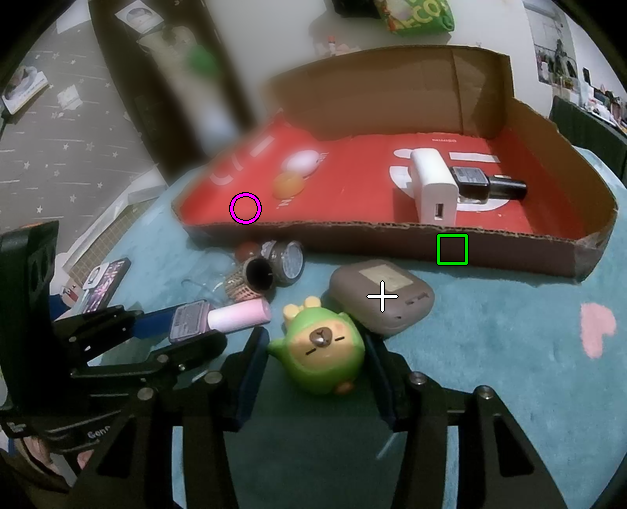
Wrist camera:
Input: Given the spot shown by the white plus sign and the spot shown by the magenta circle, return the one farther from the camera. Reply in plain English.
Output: The spot shown by the magenta circle, it's more distant.
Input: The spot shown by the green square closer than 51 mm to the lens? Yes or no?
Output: no
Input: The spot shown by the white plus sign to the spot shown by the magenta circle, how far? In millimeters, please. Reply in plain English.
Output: I get 202 mm.
